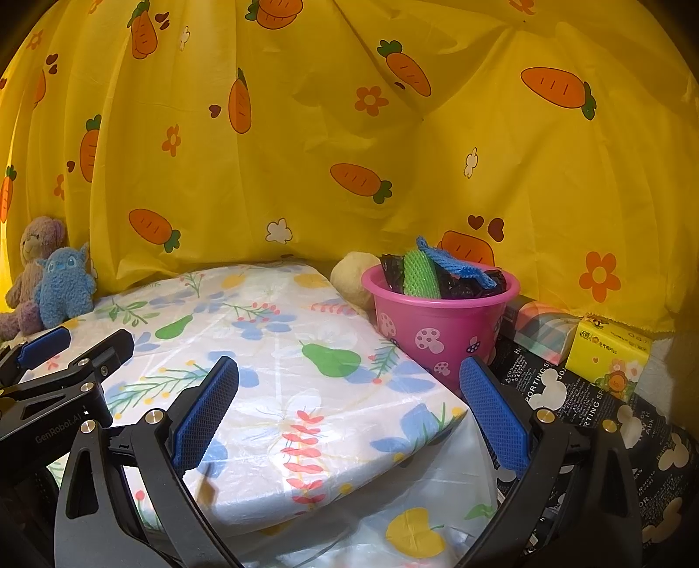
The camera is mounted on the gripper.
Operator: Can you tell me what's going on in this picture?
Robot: Robot gripper jaws with blue pads reach toward a surface draped in a floral and fruit-print cover, with stuffed toys, a filled tub and a carrot-patterned yellow curtain around it.
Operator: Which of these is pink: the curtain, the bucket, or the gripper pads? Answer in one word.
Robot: Bucket
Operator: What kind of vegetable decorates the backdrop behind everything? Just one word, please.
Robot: Carrot
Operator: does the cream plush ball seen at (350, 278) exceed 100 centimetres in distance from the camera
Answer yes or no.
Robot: No.
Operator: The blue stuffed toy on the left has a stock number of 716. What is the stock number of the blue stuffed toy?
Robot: It's 716
